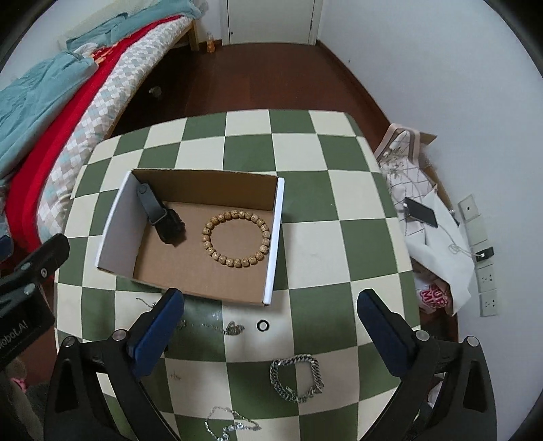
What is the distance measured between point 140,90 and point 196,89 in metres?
0.525

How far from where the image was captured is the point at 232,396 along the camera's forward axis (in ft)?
0.572

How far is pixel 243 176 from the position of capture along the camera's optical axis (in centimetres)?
19.8

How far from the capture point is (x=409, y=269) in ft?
0.771

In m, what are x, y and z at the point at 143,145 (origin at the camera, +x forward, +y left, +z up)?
(0.296, 0.222, 0.149)

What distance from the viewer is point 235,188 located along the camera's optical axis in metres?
0.219

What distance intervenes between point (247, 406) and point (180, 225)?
22.5 cm

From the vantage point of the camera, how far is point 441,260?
1.419ft

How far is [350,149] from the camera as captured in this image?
11.99 inches

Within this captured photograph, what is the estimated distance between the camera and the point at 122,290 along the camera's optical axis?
0.210 meters

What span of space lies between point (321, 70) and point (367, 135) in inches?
29.90

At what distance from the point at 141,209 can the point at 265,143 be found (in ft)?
0.659

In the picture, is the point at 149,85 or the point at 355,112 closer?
the point at 355,112

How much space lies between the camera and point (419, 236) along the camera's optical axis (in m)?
0.510

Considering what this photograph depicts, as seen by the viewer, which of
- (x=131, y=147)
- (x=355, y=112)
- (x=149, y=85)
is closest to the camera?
(x=131, y=147)

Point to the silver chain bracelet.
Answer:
[296,377]

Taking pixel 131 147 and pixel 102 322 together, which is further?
pixel 131 147

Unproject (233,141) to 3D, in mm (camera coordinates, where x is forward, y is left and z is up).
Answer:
(298, 57, 136)

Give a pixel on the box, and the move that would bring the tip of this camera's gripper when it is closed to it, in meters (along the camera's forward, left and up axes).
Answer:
(275, 237), offset (0.041, -0.003, 0.031)
